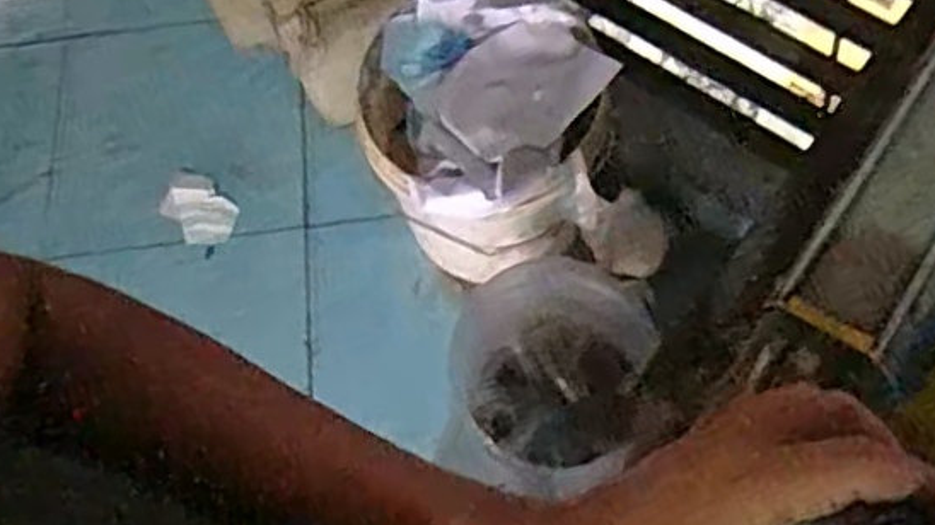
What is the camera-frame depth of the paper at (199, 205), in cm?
157.8
